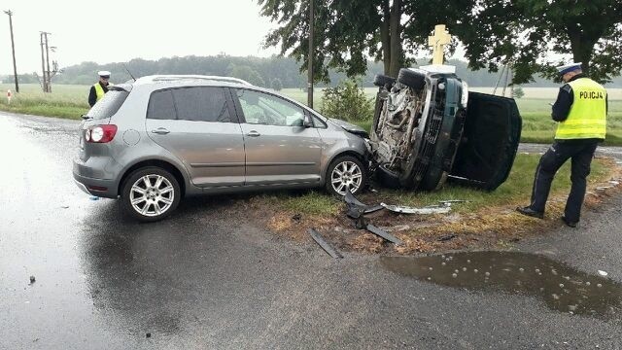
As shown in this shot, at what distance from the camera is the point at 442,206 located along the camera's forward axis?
582 cm

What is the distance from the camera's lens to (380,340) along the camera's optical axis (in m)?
2.93

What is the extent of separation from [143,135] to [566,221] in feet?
17.1

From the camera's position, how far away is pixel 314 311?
3.30 m

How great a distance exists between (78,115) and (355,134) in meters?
17.3

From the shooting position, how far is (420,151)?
5.83 metres

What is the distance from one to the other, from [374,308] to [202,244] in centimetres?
207

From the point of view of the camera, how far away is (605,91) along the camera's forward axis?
16.9 feet

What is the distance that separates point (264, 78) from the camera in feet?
155

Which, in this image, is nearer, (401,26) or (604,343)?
(604,343)

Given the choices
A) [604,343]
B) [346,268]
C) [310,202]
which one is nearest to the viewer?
[604,343]

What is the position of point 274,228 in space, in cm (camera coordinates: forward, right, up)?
(508, -42, -62)

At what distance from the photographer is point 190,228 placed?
504 cm

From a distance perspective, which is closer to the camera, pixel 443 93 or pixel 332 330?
pixel 332 330

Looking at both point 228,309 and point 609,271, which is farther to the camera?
point 609,271

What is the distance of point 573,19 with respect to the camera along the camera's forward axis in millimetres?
15438

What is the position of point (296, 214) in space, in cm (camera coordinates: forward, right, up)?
(542, -17, -48)

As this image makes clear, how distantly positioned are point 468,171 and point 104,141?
501 cm

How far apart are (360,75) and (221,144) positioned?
17277mm

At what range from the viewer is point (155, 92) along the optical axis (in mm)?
5230

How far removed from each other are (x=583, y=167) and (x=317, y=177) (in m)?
3.29

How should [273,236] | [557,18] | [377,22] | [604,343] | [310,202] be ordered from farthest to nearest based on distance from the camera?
[377,22]
[557,18]
[310,202]
[273,236]
[604,343]

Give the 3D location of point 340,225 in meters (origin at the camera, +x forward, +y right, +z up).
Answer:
(5.19, 0.35, -0.59)
